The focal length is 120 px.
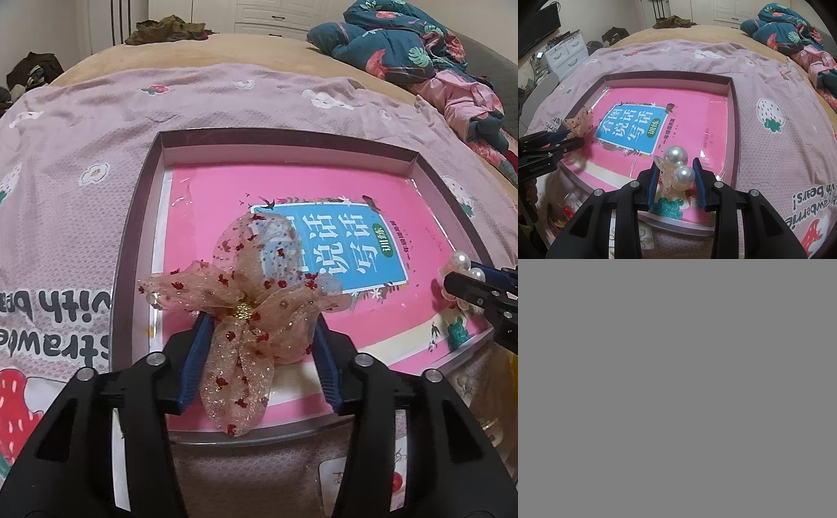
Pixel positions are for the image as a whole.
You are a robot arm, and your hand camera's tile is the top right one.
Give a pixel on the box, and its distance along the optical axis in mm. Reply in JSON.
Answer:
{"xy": [735, 127], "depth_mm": 140}

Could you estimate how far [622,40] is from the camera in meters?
0.772

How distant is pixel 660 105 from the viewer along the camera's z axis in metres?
0.209

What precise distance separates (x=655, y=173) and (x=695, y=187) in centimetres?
6.1

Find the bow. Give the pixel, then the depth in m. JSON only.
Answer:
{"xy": [579, 121], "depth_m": 0.161}

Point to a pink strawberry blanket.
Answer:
(777, 83)

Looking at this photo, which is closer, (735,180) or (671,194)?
(735,180)

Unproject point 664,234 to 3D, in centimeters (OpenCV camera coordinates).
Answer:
(-1.4, 11.5, 9.9)

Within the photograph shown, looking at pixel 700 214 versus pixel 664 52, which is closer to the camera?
pixel 700 214

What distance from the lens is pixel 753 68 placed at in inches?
10.39

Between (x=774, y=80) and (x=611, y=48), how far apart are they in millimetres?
757

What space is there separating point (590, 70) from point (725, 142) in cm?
55.4

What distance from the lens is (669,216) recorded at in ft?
0.369

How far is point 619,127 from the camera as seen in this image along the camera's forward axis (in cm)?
18.9

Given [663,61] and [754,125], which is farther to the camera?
[663,61]

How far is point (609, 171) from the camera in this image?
0.148m

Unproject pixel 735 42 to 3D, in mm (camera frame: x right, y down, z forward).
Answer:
(329, -492, 490)

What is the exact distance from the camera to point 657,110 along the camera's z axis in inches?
7.94

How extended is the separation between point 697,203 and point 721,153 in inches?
2.71

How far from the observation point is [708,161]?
0.145m
